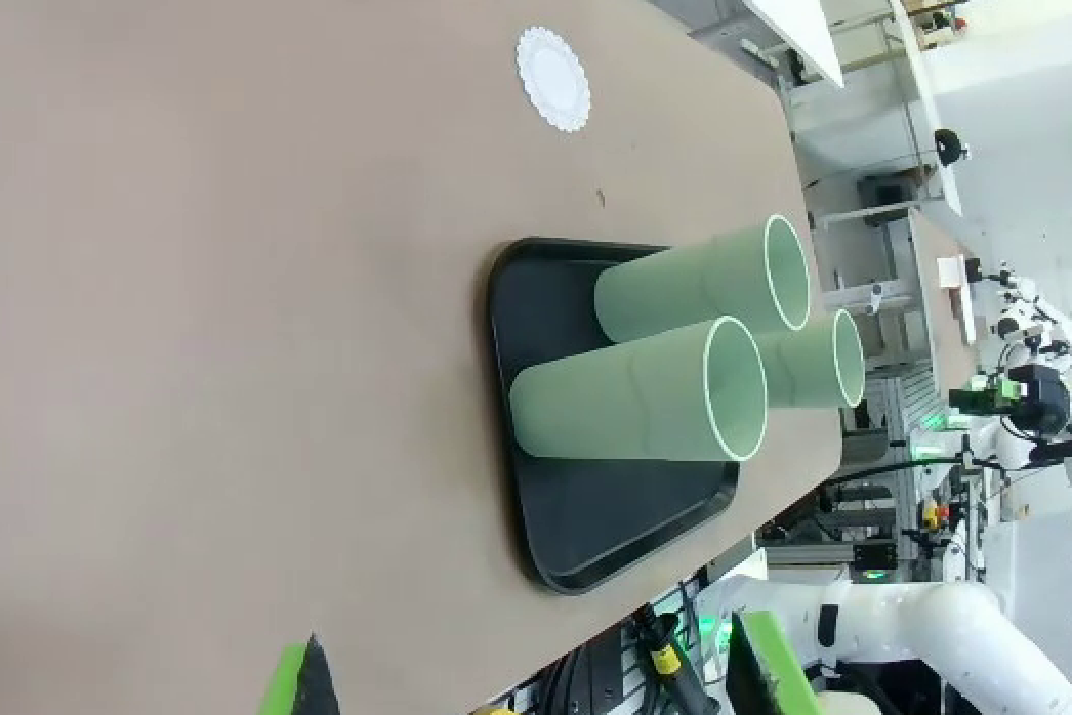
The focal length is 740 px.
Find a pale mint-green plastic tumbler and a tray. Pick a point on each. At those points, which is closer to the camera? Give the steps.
Pale mint-green plastic tumbler: at (677, 394), depth ~ 40.9 cm
Tray: at (591, 517), depth ~ 56.8 cm
Compare the depths: 40.9 < 56.8
Answer: pale mint-green plastic tumbler
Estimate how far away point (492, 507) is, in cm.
49.1
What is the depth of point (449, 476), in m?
0.465
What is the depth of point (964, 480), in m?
2.479
